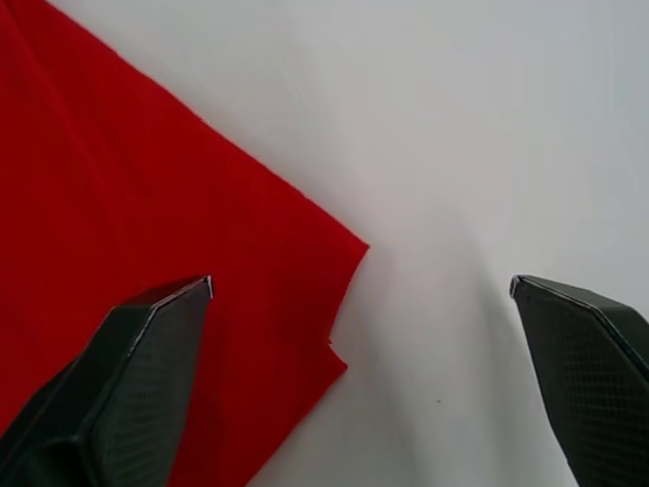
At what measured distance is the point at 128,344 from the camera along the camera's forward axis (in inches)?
2.57

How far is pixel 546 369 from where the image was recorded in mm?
85

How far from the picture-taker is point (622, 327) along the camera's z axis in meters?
0.065

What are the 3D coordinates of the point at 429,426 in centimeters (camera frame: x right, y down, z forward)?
(2.6, 4.5, 11.1)

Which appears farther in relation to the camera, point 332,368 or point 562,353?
point 332,368

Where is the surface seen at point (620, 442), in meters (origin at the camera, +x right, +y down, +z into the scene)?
(0.042, 0.028, 0.062)

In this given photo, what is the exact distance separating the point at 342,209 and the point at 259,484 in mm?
72

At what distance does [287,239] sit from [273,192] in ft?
0.043

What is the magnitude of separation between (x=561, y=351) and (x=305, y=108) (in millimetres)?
89

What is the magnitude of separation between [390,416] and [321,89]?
90 millimetres

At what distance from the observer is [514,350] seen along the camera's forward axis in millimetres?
112

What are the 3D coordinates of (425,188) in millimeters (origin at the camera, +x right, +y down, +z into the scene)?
(27, -15, 120)

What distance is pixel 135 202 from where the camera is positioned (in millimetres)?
122

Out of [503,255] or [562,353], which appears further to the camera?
[503,255]

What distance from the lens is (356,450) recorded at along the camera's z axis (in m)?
0.112

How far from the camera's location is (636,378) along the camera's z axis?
59mm

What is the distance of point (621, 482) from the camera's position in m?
0.062

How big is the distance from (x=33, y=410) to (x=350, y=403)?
0.073 meters

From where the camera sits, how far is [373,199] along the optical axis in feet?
0.399

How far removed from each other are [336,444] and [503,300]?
55 mm

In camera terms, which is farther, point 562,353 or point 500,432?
point 500,432
